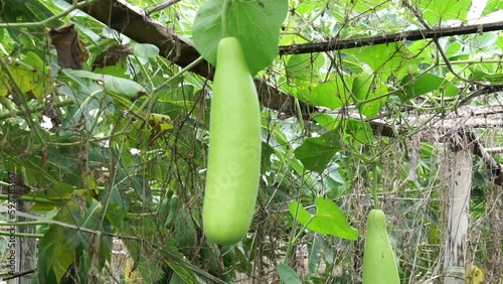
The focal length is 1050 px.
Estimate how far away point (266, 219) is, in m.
2.999
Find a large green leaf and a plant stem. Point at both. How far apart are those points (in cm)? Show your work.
Large green leaf: pixel (113, 85), depth: about 217.8 cm
Plant stem: pixel (375, 187), depth: about 260.2 cm
Difference across the image: about 63.7 cm
Depth difference = 260.2 - 217.8 = 42.4 cm
Total distance = sqrt(difference across the image^2 + depth difference^2) = sqrt(63.7^2 + 42.4^2) = 76.5 cm
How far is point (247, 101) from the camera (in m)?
1.618
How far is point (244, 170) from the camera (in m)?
1.574
